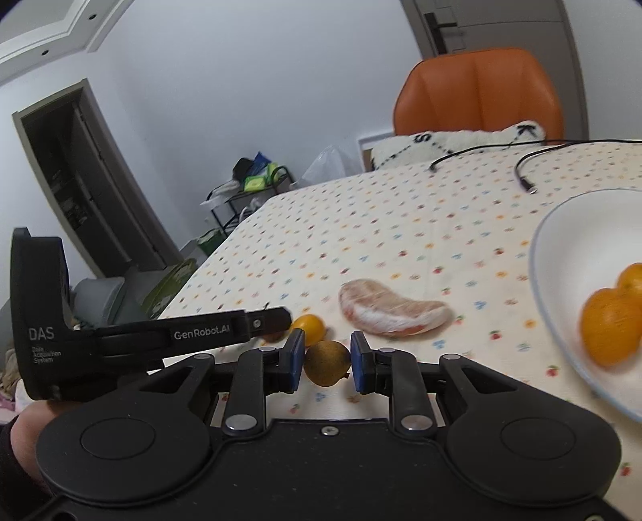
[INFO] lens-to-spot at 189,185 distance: 2.23 m
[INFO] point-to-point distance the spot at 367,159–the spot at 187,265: 1.79 m
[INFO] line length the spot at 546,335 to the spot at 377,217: 0.23 m
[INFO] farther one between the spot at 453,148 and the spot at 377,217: the spot at 453,148
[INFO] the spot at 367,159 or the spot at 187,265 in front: the spot at 367,159
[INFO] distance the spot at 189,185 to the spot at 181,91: 0.80 m
